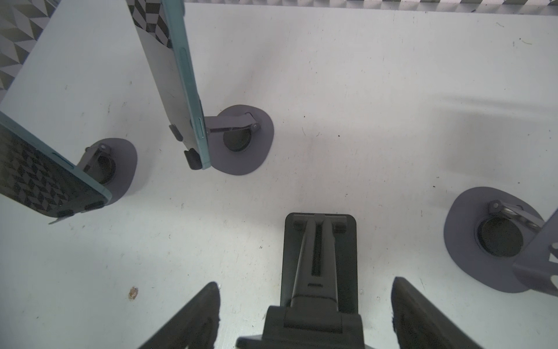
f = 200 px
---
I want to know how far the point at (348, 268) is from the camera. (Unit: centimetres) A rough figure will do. 18cm.
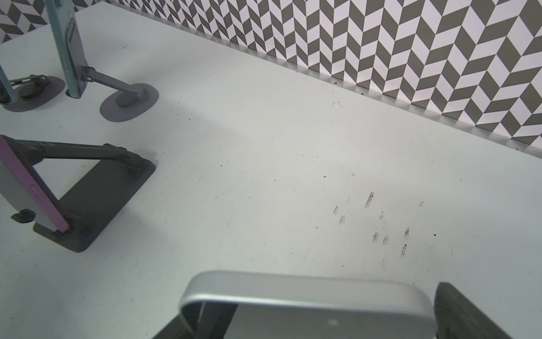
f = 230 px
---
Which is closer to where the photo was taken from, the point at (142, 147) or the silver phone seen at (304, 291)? The silver phone seen at (304, 291).
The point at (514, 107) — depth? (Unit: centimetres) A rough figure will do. 25cm.
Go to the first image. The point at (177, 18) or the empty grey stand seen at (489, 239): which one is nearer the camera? The point at (177, 18).
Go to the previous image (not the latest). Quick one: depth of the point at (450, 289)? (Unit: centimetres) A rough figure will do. 17cm.
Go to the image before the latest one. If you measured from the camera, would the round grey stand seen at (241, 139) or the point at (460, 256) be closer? The point at (460, 256).
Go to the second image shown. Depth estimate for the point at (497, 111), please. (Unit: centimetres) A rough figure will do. 27cm.
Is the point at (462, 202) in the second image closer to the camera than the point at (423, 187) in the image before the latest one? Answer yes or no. No.
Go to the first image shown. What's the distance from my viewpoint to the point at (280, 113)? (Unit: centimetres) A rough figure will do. 24cm.
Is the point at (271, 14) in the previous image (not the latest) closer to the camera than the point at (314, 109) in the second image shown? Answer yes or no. Yes.
